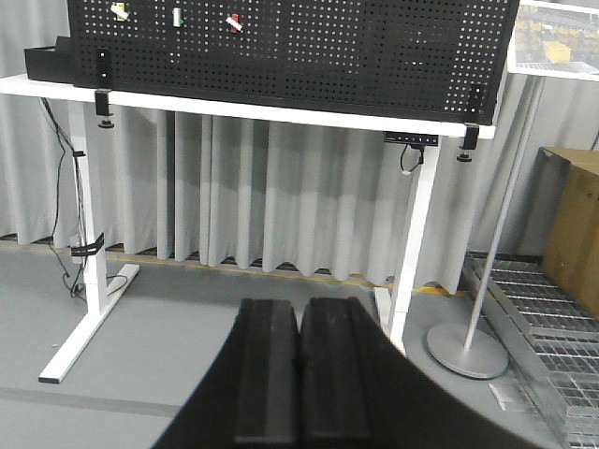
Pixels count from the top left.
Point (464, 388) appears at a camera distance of 1.489 m.
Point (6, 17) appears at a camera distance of 1.737 m.
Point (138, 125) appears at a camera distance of 1.879 m.
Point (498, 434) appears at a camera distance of 0.068 m.
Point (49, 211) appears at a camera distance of 2.014 m.
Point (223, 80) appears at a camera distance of 1.087 m.
